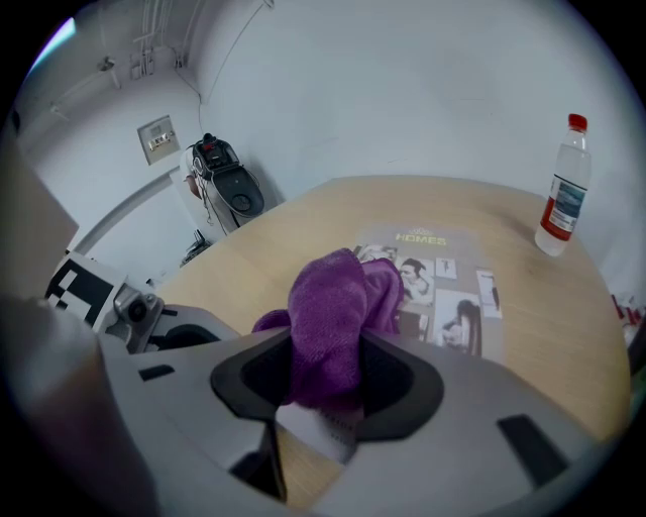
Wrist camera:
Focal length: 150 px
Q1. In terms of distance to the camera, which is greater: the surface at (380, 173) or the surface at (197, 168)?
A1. the surface at (197, 168)

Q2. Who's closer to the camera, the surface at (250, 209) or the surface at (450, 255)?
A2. the surface at (450, 255)

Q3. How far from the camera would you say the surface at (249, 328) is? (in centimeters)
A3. 17.9 cm

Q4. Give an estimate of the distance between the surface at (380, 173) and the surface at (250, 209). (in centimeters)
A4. 98.9 cm

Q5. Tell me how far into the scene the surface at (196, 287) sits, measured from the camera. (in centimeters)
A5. 29.1 cm

